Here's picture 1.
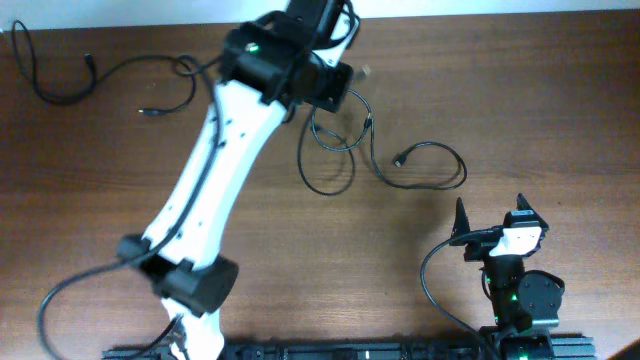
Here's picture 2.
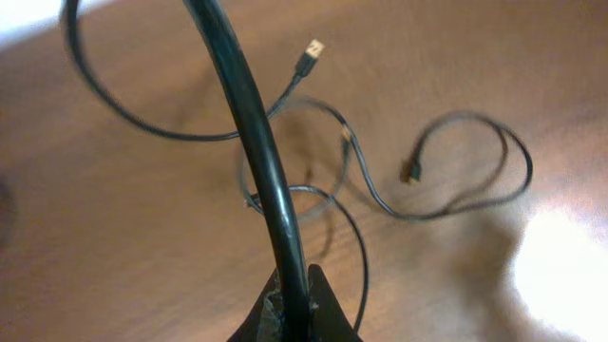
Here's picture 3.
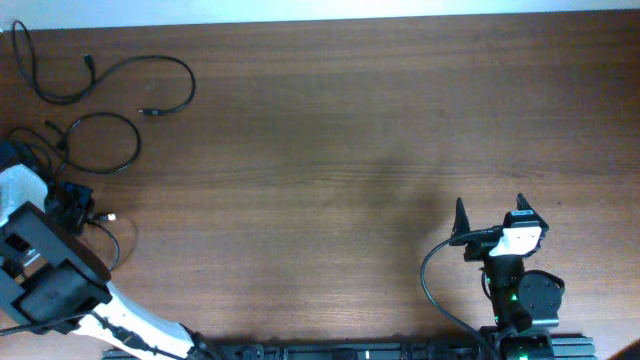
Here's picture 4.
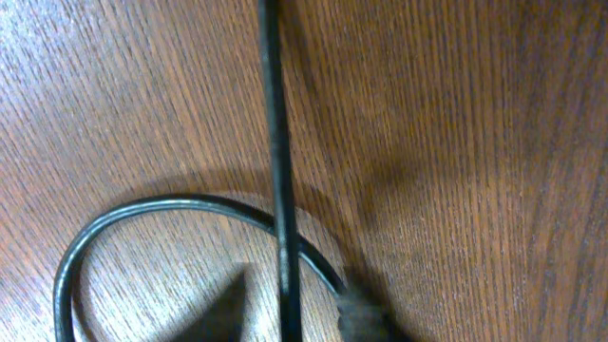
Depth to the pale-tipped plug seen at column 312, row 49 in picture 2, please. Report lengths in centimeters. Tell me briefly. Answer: Around 39.5 centimeters.
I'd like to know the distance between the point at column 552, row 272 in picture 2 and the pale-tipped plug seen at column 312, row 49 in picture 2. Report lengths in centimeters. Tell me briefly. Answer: I'd say 41.2 centimeters.
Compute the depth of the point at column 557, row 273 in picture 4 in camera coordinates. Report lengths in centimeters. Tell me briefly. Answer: 10.8 centimeters, roughly.
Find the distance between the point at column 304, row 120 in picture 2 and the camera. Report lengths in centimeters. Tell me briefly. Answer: 38.8 centimeters or so.
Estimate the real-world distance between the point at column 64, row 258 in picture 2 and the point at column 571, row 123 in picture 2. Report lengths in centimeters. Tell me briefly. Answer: Approximately 66.1 centimeters.
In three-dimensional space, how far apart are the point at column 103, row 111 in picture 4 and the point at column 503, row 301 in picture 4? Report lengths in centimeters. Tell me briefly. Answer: About 15.6 centimeters, straight-line.
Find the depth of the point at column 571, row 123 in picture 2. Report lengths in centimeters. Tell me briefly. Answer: Roughly 39.6 centimeters.
